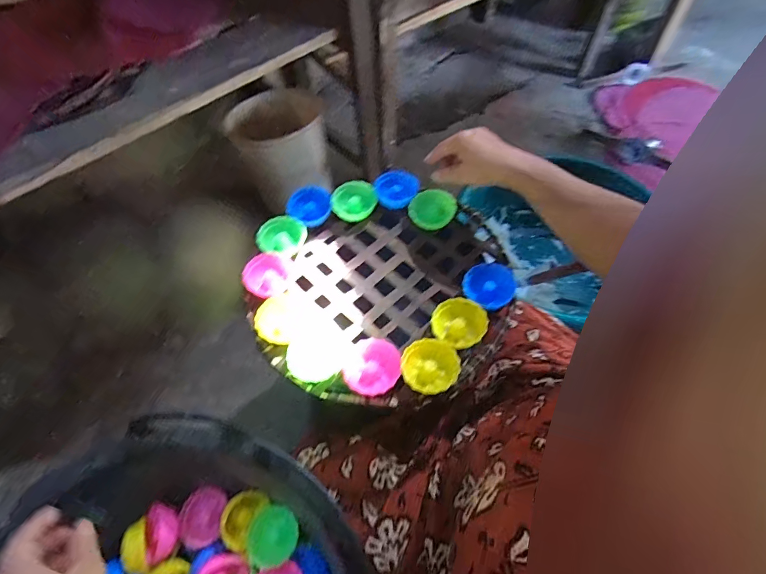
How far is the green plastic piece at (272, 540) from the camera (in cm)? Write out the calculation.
Opposite edges: (271, 503), (271, 568)
Real size ~ 7.7 cm
Apparent size = 568 - 503 = 65 px
Focal length ~ 410 px
Distance = focal length * real size / apparent size = 410 * 7.7 / 65 = 48.6 cm
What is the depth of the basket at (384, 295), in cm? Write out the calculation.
Opposite edges: (293, 260), (506, 260)
Real size ~ 27.3 cm
Apparent size = 506 - 293 = 213 px
Distance = focal length * real size / apparent size = 410 * 27.3 / 213 = 52.5 cm
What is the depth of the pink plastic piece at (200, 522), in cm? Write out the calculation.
Opposite edges: (208, 485), (193, 550)
Real size ~ 8.2 cm
Apparent size = sqrt((208 - 193)**2 + (550 - 485)**2) = 67 px
Distance = focal length * real size / apparent size = 410 * 8.2 / 67 = 50.2 cm
